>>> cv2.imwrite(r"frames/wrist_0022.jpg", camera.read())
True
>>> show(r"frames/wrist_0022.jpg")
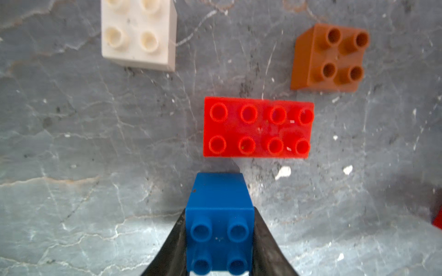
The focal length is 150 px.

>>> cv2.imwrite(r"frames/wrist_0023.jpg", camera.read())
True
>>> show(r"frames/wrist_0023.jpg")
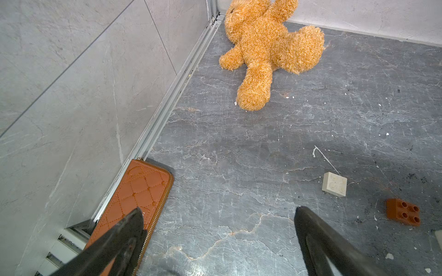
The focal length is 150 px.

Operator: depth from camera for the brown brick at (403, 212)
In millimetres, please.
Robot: 253 millimetres.
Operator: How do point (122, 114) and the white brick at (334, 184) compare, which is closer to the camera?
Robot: The white brick at (334, 184).
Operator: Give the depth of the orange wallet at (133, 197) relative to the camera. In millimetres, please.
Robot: 293 millimetres.
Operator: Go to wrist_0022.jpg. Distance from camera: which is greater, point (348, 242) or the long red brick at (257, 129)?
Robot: Point (348, 242).
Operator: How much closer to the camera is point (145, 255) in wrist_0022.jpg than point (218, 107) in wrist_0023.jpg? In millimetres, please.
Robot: 280 millimetres.
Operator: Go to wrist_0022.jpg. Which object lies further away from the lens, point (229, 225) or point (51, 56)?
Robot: Point (51, 56).
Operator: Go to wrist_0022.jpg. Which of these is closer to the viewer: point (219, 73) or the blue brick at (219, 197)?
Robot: The blue brick at (219, 197).
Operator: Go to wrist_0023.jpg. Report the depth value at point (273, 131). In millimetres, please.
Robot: 354 millimetres.
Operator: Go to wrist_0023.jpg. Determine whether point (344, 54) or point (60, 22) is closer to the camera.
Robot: Point (60, 22).
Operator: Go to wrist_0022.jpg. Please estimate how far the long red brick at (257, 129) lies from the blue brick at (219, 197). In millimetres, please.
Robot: 40 millimetres.
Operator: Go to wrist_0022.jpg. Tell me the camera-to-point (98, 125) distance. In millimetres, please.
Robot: 97 millimetres.
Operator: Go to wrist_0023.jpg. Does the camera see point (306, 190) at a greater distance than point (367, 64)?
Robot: No.
